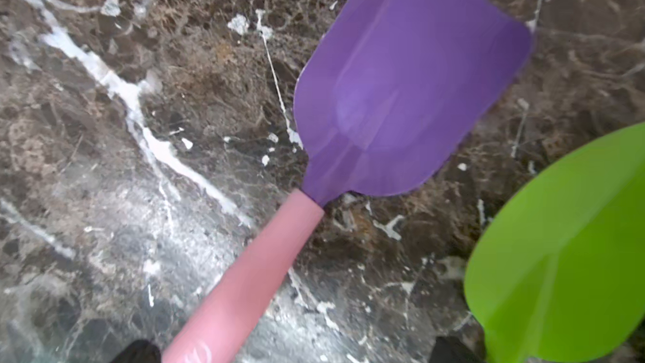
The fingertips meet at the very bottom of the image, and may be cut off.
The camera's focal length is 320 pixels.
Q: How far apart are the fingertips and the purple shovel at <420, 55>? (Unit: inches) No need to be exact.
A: The gap is 5 inches.
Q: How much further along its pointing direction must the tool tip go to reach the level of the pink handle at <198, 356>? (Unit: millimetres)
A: 19 millimetres from the fingertips.
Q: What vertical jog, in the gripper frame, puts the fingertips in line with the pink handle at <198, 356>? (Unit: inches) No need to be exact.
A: The gripper's vertical error to the pink handle at <198, 356>, expressed in its own frame, is 1 inch down.
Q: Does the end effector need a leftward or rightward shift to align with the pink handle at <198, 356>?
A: Left, I think.
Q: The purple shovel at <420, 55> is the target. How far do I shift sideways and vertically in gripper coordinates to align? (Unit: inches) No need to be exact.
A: It's 2 inches to the right and 3 inches up.
